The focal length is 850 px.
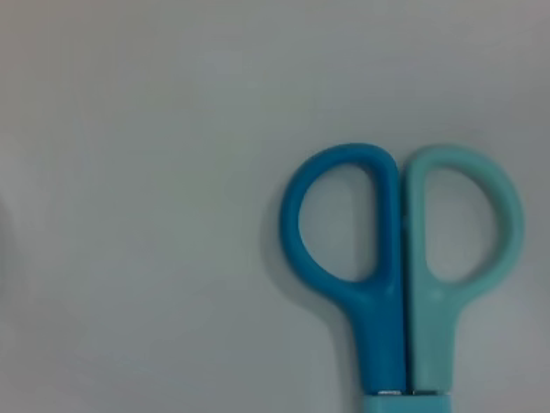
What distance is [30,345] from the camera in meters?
0.18

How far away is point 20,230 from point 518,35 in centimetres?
12.1

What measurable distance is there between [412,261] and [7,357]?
90mm

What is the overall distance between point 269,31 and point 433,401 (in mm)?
89

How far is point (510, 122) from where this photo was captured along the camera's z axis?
0.656 ft

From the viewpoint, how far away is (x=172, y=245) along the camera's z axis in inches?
7.37

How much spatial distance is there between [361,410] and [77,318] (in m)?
0.07

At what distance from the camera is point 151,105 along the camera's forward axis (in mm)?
191

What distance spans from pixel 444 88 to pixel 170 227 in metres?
0.07

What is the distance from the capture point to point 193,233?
0.618 feet

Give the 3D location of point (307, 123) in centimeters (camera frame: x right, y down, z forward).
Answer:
(0.7, -1.9, 19.5)

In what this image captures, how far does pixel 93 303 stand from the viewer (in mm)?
184

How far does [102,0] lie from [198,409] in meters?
0.09

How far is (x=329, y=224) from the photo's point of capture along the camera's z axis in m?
0.19

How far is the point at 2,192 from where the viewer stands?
0.605 ft

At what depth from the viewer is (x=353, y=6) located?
0.20 m

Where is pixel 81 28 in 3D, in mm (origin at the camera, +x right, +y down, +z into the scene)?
(-44, -40, 192)

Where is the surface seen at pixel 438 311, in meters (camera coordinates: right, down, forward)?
(0.035, 0.023, 0.188)
